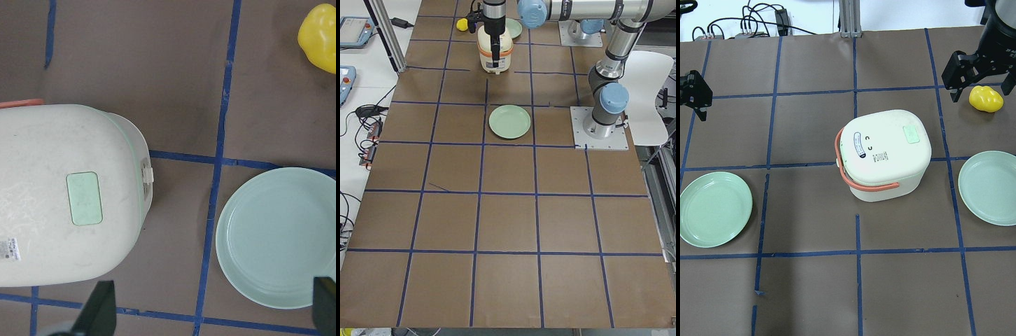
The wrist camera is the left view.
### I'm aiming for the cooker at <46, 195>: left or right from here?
left

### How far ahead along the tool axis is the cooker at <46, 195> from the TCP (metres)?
0.113 metres

